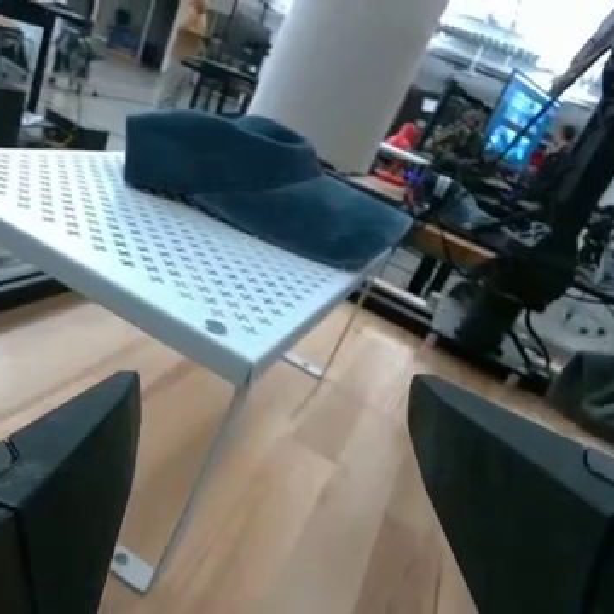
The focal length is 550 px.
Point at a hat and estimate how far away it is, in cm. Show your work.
Position in the image: (234, 164)
Endpoints: (129, 122), (401, 236)
Apparent size = sqrt((401 - 129)**2 + (236 - 122)**2) = 295 px
True size ~ 20.4 cm
Distance from the camera = focal length * true size / apparent size = 550 * 20.4 / 295 = 38.0 cm
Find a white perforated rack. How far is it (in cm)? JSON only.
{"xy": [227, 297], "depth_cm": 25.9}
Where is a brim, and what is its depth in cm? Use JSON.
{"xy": [318, 219], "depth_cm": 37.5}
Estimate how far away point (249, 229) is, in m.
0.37
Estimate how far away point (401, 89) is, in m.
0.61
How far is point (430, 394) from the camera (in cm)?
9.6
